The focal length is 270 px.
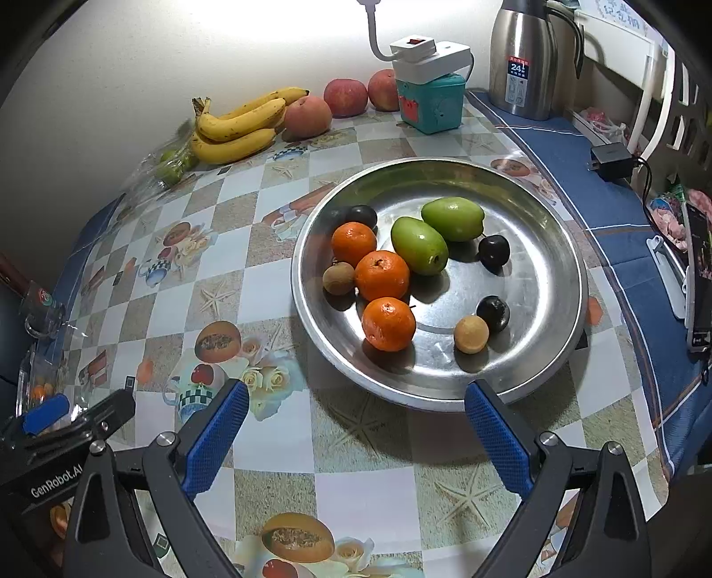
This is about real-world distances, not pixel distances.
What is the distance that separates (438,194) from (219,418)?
262 mm

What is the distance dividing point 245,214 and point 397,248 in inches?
7.80

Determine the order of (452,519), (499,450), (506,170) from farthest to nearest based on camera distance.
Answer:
1. (506,170)
2. (452,519)
3. (499,450)

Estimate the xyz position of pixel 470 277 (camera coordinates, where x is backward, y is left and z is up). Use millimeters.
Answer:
(-209, -95, 23)

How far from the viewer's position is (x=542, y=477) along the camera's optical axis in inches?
1.91

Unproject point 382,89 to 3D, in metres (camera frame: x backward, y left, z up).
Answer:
(-0.330, -0.045, 0.343)

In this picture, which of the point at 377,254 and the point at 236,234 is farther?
the point at 236,234

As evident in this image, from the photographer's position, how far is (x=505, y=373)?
160 millimetres

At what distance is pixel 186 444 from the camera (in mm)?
65

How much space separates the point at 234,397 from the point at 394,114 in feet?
1.491

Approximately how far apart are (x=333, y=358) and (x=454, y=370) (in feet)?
0.276

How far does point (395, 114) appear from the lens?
360mm

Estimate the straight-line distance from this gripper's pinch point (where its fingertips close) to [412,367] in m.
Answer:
0.067

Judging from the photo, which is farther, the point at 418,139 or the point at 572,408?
the point at 418,139

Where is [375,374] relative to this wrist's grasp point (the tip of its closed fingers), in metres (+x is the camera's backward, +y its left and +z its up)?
(-0.037, -0.012, -0.006)

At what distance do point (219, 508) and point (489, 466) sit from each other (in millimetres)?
203

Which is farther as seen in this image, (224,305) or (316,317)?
(224,305)

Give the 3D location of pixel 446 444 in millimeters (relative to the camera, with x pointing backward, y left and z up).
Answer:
(-156, -60, -91)

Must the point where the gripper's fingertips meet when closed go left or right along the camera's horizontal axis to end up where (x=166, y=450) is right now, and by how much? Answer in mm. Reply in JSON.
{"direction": "left", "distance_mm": 58}

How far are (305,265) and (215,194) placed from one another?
9.48 inches

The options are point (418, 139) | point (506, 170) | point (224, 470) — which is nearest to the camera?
point (224, 470)

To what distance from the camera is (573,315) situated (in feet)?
0.485

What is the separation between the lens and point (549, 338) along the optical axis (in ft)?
0.519

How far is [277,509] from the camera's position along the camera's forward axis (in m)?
0.148

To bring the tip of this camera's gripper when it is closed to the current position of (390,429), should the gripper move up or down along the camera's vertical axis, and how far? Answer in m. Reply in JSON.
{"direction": "down", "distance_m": 0.046}

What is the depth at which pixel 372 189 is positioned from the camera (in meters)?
0.247

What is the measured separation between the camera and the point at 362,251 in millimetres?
209
